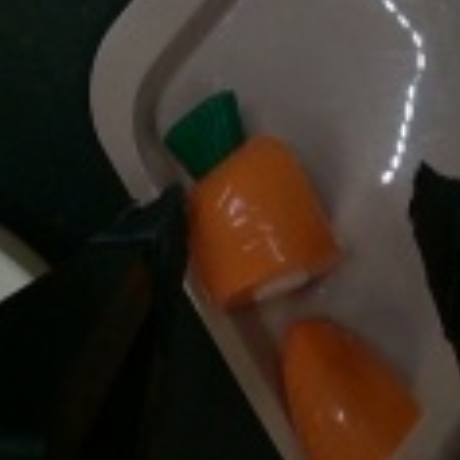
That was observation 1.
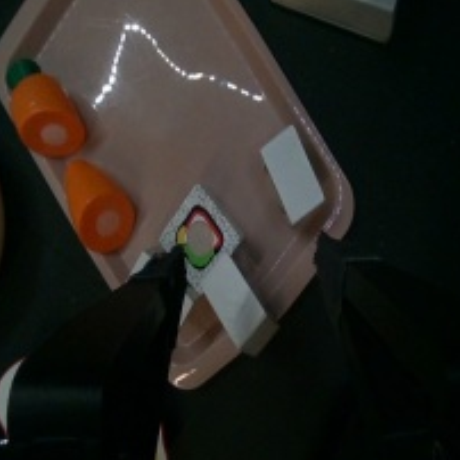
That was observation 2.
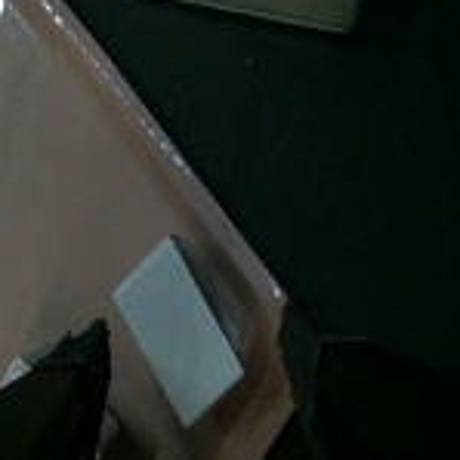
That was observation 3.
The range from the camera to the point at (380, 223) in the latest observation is 17 centimetres.
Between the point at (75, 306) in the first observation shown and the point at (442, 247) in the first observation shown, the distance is 7 centimetres.
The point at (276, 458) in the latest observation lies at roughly 17 centimetres from the camera.
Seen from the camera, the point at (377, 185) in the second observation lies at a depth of 23 centimetres.
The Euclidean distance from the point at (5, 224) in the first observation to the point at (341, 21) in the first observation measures 11 centimetres.
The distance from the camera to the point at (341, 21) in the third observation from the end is 18 centimetres.
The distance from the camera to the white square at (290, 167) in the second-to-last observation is 19 centimetres.
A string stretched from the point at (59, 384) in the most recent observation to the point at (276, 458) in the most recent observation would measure 9 centimetres.
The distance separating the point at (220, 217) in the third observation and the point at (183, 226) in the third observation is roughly 2 centimetres.
